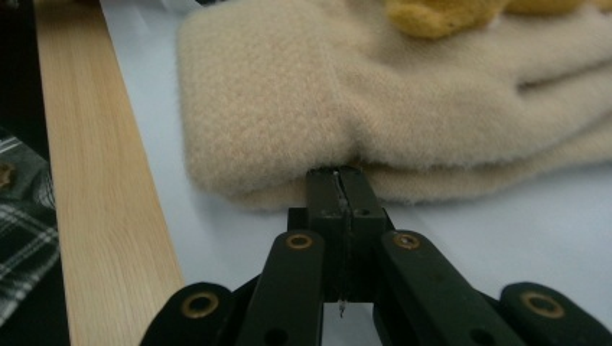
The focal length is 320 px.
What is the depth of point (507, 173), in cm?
12.2
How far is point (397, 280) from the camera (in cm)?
6.2
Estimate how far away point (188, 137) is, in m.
0.092
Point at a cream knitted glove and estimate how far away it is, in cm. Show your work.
Position in the image: (462, 113)
Opposite edges: (394, 29), (394, 199)
Span in the image = 199 - 29 = 170 px
True span ≈ 6.5 cm
Depth = focal length * true span / span in the image = 320 * 6.5 / 170 = 12.2 cm
